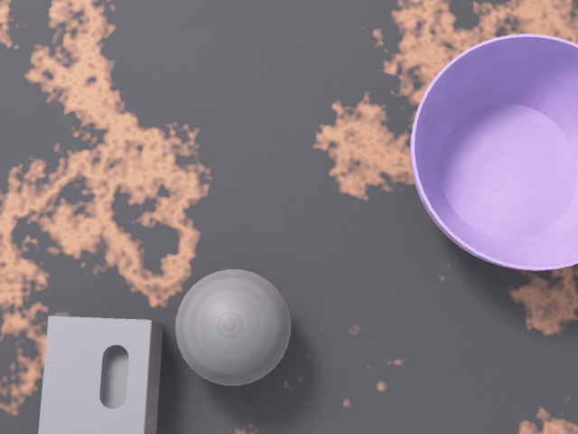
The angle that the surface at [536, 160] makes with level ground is 0°.
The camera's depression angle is 80°.
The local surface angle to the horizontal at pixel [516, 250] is 54°.
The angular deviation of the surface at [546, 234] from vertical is 41°.
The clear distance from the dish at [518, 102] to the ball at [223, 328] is 10 centimeters.
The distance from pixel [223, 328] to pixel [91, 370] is 8 centimeters.
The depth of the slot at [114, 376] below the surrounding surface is 1 centimeter.
